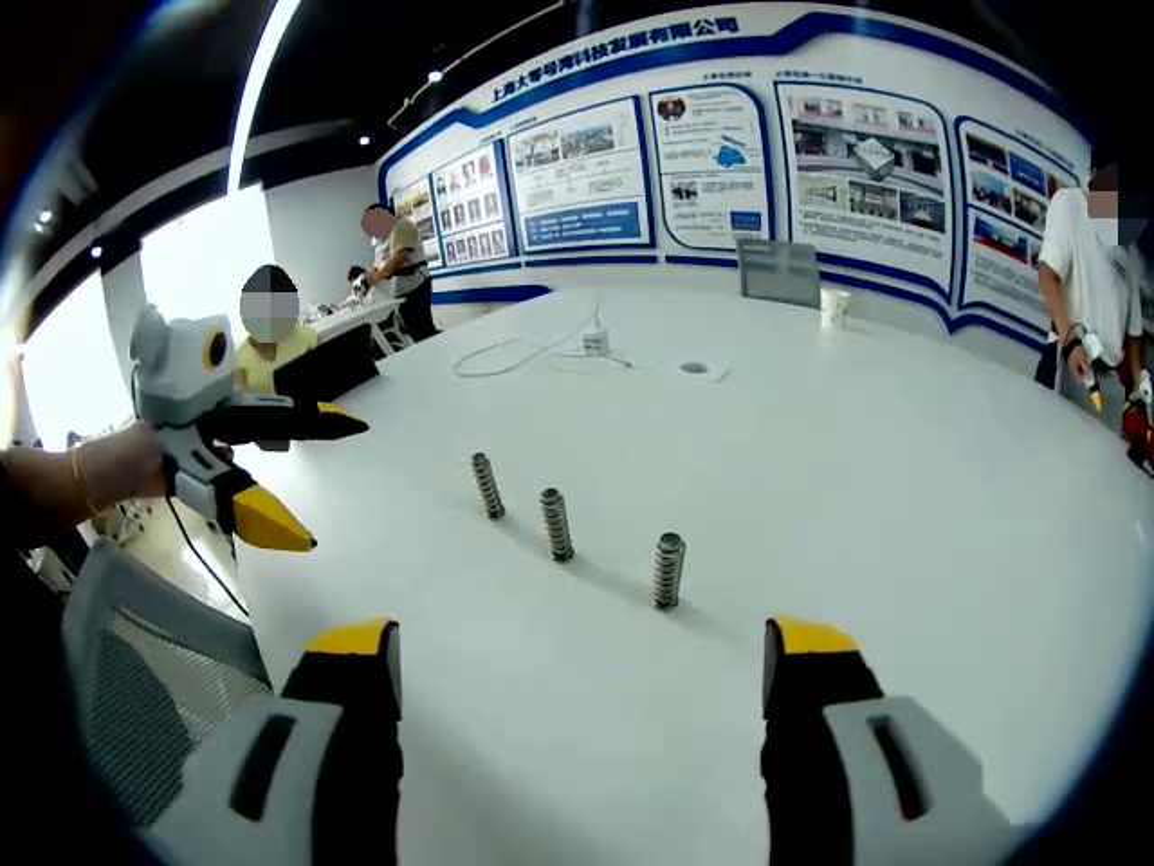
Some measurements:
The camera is 20.4 cm above the work surface.
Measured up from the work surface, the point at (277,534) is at 11.5 cm.
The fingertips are 8.5 cm off the work surface.
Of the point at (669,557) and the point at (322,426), the point at (322,426) is higher.
